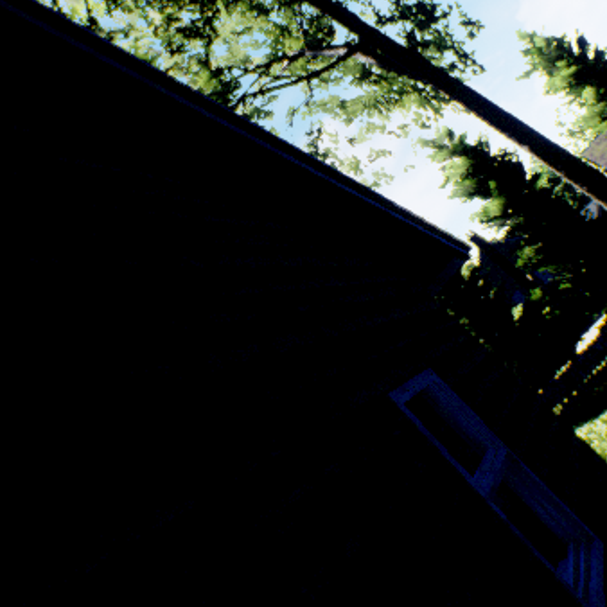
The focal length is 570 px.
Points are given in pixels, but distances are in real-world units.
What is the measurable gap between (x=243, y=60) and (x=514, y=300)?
129 feet

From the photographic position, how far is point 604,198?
41.8 ft

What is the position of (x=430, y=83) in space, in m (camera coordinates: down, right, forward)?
(-5.65, 3.26, 13.91)

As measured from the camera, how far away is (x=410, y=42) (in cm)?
1563

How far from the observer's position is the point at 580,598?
3450 millimetres

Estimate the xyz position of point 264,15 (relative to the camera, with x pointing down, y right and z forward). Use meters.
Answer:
(-9.78, -1.30, 18.04)

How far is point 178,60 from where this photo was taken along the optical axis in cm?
1818

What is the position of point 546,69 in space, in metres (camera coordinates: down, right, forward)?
(-11.38, 11.84, 26.14)

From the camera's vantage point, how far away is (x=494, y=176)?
2481cm

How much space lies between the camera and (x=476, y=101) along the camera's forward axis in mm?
13543

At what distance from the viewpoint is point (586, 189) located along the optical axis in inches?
507

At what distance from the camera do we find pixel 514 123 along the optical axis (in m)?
13.3

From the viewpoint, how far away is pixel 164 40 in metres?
16.5
